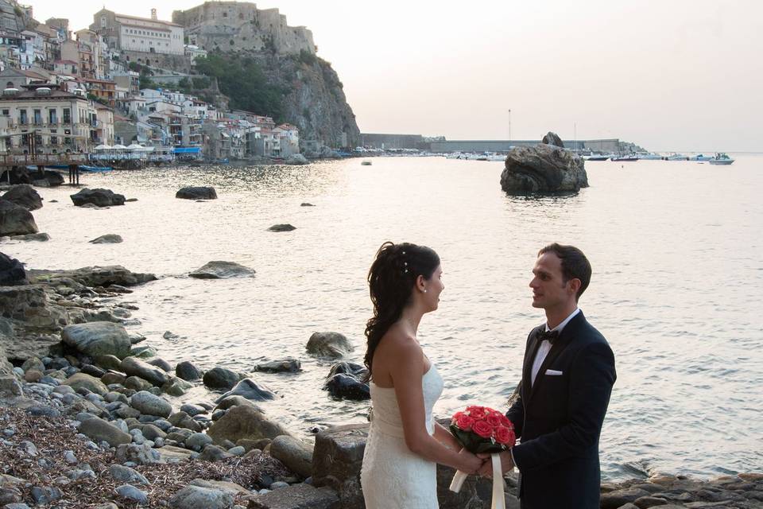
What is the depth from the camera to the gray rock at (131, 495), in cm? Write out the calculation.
Opposite edges: (114, 490), (148, 500)
Physical span parallel to the image plane ≈ 29.2 cm
Span in the image = sqrt((148 - 114)^2 + (500 - 490)^2) = 35 px
Focal length ≈ 730 px
Depth = focal length * physical span / span in the image = 730 * 29.2 / 35 = 609.0 cm
